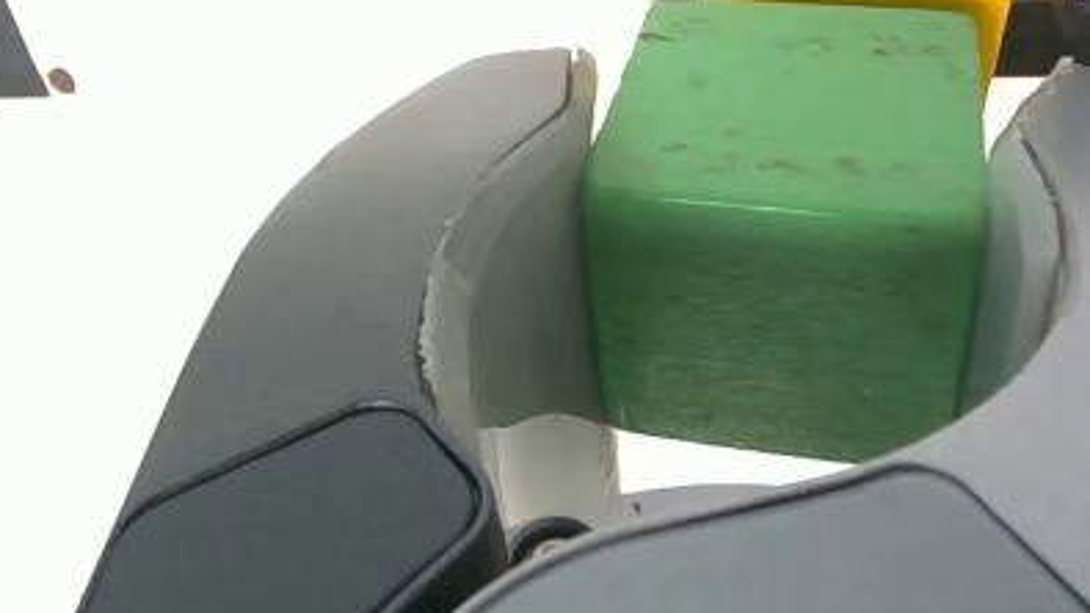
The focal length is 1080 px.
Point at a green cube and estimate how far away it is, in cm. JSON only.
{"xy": [779, 136], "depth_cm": 10.7}
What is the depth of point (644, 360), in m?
0.114
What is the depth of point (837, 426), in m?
0.113
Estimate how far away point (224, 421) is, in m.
0.074
